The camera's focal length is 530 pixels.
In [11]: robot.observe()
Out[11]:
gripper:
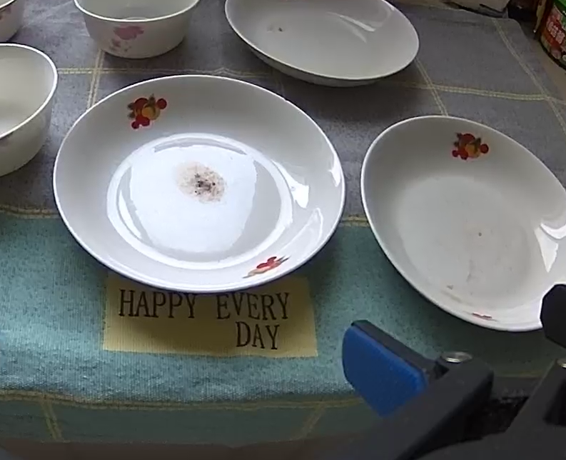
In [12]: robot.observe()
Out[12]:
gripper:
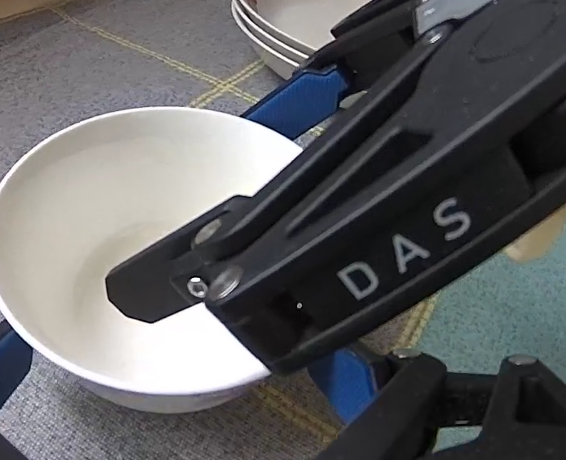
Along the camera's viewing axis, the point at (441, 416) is 9.8cm out.
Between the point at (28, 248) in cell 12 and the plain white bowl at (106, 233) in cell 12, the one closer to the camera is the point at (28, 248) in cell 12.
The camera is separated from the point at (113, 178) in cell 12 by 17.9cm.
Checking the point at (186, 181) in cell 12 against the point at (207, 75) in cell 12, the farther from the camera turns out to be the point at (207, 75) in cell 12.
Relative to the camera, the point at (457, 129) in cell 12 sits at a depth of 6.9cm.
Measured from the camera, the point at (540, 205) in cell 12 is 7.1cm away.
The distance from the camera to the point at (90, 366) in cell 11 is 26.3cm.
